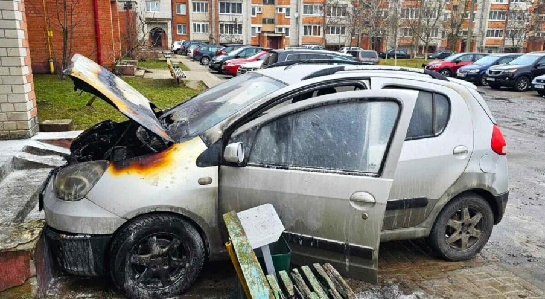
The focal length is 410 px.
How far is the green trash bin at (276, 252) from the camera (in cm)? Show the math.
Opposite edges: (260, 265), (291, 249)
Actual span ≈ 24.6 cm
Span in pixels = √((291 − 260)² + (265 − 249)²) = 35 px
Depth = focal length × actual span ÷ span in pixels = 410 × 24.6 ÷ 35 = 288.2 cm
